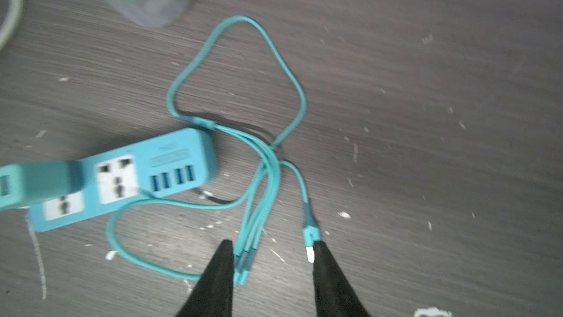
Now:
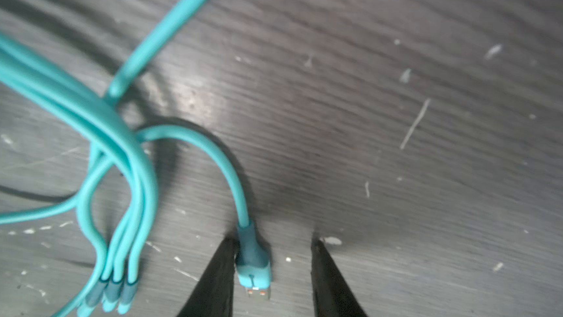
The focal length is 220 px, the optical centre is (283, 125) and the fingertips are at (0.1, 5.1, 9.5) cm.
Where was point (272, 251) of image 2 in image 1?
[319, 225]
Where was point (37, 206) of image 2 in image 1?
[222, 204]
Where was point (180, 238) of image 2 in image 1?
[277, 223]
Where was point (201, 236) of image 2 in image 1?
[287, 219]
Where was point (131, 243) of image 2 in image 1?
[260, 220]
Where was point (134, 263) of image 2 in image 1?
[257, 235]
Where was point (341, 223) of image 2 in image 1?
[345, 202]
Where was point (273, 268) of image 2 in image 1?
[321, 235]
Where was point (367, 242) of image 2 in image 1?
[360, 214]
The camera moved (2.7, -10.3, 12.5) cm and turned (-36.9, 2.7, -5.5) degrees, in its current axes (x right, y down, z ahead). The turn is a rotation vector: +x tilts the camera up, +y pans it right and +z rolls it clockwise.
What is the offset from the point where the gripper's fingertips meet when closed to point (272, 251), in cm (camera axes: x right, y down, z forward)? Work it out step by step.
In image 1: (319, 225)
Lens distortion: small
Corrected for the turn = (319, 225) rotated by (36.9, -2.7, 5.5) degrees = (304, 79)
Shift in y = 79 - 251 = -172 px
Pixels from centre = 79 - 125 = -46 px
Depth = (focal length * move down - pixels from centre * move ahead) / shift = (220 * (-10.3) - (-46) * 12.5) / (-172) = (-2266 - (-575)) / (-172) = -1691 / (-172) = 9.8 cm
Right of the camera: about -0.5 cm
Down from the camera: about 5.3 cm
From the fingertips = (right, down, depth) - fingertips = (-0.5, 5.3, 9.8) - (0.1, 5.1, 9.5) = (-0.6, 0.2, 0.3) cm
Would the fingertips close on that exact spot? yes
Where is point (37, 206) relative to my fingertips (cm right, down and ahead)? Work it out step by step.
In image 1: (222, 204)
Lens distortion: small
Corrected for the turn = (222, 204) rotated by (36.9, -2.7, 5.5) degrees = (211, 50)
Shift in x = 211 - 37 = 174 px
Pixels from centre = 211 - 283 = -72 px
Depth = (focal length * move right - pixels from centre * move ahead) / shift = (220 * 2.7 - (-72) * 12.5) / 174 = (594 - (-900)) / 174 = 1494 / 174 = 8.6 cm
Right of the camera: about -9.6 cm
Down from the camera: about 2.9 cm
From the fingertips = (right, down, depth) - fingertips = (-9.6, 2.9, 8.6) - (0.1, 5.1, 9.5) = (-9.7, -2.2, -0.9) cm
Would the fingertips close on that exact spot? no
